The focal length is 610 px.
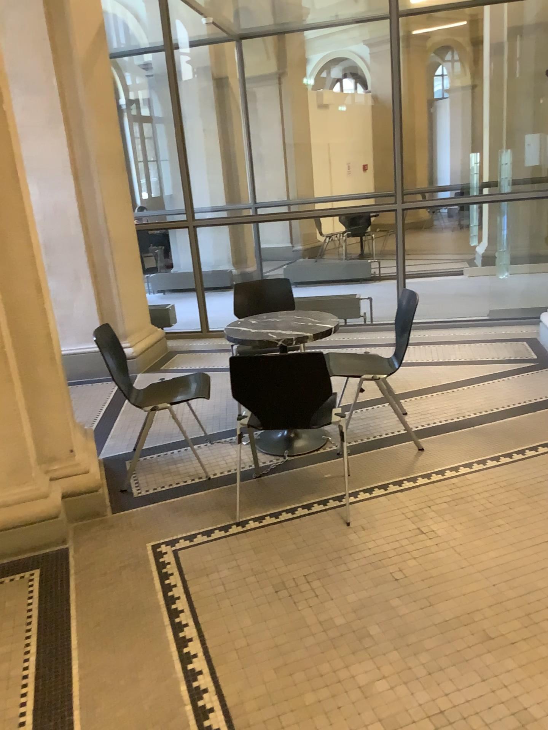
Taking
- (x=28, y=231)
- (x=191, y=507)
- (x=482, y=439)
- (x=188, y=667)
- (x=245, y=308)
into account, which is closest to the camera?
(x=188, y=667)

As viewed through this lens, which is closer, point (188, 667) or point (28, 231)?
point (188, 667)

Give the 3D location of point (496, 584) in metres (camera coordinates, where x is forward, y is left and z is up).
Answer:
(2.22, -0.82, -0.83)

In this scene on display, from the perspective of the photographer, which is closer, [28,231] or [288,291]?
[28,231]

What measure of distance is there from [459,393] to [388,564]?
1934 millimetres

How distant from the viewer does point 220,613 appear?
2.20 m

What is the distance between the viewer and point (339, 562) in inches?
95.9

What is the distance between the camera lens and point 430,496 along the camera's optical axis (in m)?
2.85

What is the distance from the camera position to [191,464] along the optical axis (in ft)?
11.1

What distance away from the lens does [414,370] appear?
4566 mm

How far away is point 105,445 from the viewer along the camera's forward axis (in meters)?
3.83

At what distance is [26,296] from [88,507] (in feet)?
3.35

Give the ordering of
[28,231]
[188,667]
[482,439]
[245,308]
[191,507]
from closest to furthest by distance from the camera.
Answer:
[188,667]
[28,231]
[191,507]
[482,439]
[245,308]

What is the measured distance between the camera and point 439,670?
1.87 m

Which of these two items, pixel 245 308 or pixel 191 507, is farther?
pixel 245 308

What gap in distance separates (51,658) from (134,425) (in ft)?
6.98

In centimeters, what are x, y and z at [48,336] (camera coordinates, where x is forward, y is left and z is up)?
(281, 104, 10)

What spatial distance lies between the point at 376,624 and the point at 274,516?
82cm

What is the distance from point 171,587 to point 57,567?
0.57 metres

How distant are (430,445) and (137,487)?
1619mm

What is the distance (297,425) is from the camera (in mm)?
2674

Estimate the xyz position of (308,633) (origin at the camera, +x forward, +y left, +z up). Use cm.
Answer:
(207, -12, -94)

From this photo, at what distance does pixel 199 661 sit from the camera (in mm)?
1986
